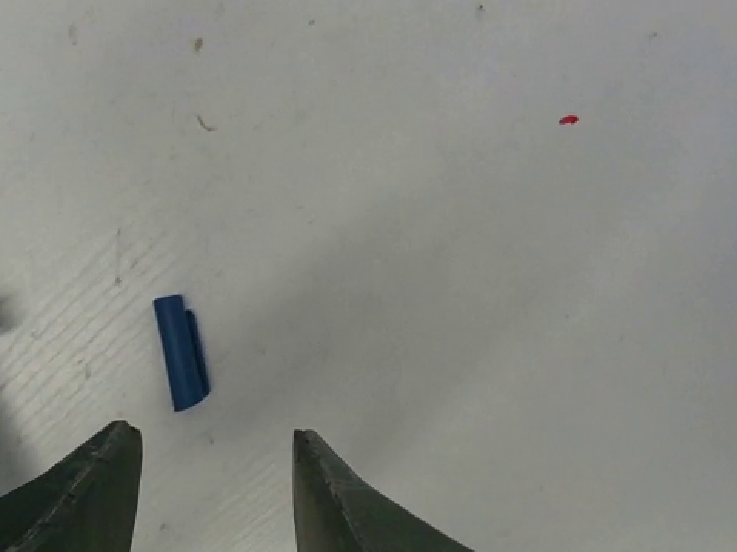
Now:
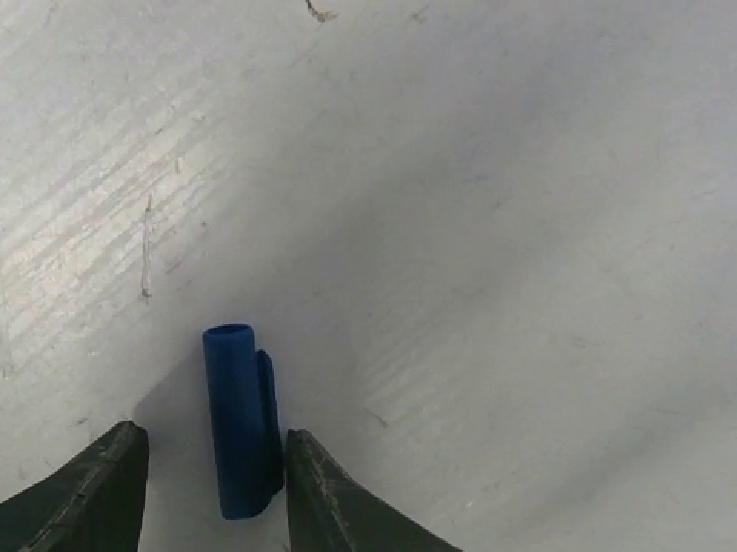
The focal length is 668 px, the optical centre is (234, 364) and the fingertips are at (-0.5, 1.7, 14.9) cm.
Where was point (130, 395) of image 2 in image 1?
[111, 342]
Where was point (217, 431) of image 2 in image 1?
[166, 358]
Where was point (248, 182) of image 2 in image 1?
[175, 215]
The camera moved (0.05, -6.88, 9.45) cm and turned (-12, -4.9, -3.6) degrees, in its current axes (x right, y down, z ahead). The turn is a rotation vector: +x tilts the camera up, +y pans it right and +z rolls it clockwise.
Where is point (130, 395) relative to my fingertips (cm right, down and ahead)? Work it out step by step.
Same point in image 1: (111, 342)
Lens distortion: small
Without the rotation = (111, 342) rotated by (12, 4.9, 3.6) degrees = (173, 194)
Disparity in y = 194 - 395 = -201 px
Pixels from centre = 194 - 364 = -170 px
Depth = (focal length * move down - pixels from centre * move ahead) / disparity = (668 * (-6.88) - (-170) * 9.45) / (-201) = (-4595.84 - (-1606.5)) / (-201) = -2989.34 / (-201) = 14.9 cm
Right of the camera = (x - centre x) * depth / focal length = (130 - 234) * 14.9 / 668 = -2.3 cm
Down from the camera = (y - centre y) * depth / focal length = (395 - 364) * 14.9 / 668 = 0.7 cm
Offset = (right, down, depth) - fingertips = (-2.3, 0.7, 14.9) - (-0.5, 1.7, 14.9) = (-1.8, -1.0, 0.0) cm
Between the fingers? maybe
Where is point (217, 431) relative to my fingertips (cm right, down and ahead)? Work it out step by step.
Same point in image 1: (166, 358)
Lens distortion: small
Without the rotation = (166, 358) rotated by (12, 4.9, 3.6) degrees = (228, 214)
Disparity in y = 214 - 431 = -217 px
Pixels from centre = 214 - 364 = -150 px
Depth = (focal length * move down - pixels from centre * move ahead) / disparity = (668 * (-6.88) - (-150) * 9.45) / (-217) = (-4595.84 - (-1417.5)) / (-217) = -3178.34 / (-217) = 14.6 cm
Right of the camera = (x - centre x) * depth / focal length = (217 - 234) * 14.6 / 668 = -0.4 cm
Down from the camera = (y - centre y) * depth / focal length = (431 - 364) * 14.6 / 668 = 1.5 cm
Offset = (right, down, depth) - fingertips = (-0.4, 1.5, 14.6) - (-0.5, 1.7, 14.9) = (0.1, -0.2, -0.3) cm
Between the fingers? yes
